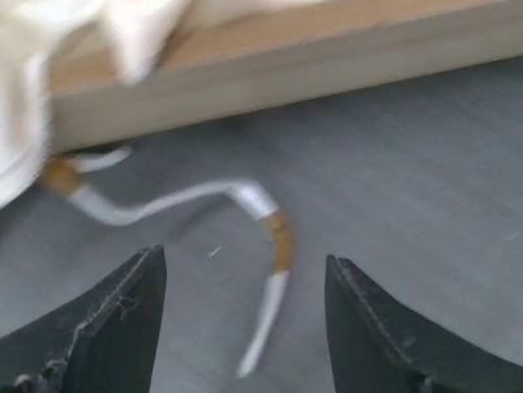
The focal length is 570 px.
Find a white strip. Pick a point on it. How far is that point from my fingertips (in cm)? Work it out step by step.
Where the fingertips would meet: pixel (242, 265), depth ≈ 14.9 cm
White strip: pixel (279, 278), depth ≈ 27.3 cm
Ahead = object depth − fingertip depth = 27.3 − 14.9 = 12.4 cm
Right of the fingertips ≈ 1.6 cm
Down from the fingertips ≈ 2.0 cm
Straight-line distance = √(ahead² + right² + down²) = √(12.4² + 1.6² + 2.0²) = 12.7 cm
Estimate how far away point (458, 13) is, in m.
0.178
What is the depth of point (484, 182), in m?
0.278
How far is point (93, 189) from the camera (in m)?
0.296
